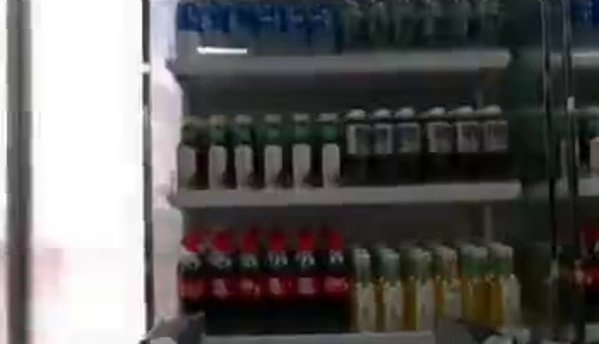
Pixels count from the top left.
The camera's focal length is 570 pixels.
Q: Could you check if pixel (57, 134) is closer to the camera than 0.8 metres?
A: no
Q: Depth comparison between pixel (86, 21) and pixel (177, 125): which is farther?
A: pixel (86, 21)
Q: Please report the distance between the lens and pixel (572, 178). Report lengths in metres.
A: 1.31
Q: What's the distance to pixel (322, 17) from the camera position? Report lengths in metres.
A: 1.51
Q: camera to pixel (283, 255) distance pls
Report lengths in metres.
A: 1.42
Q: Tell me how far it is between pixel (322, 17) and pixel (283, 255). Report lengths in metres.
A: 0.64
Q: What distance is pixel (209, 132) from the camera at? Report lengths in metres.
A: 1.46
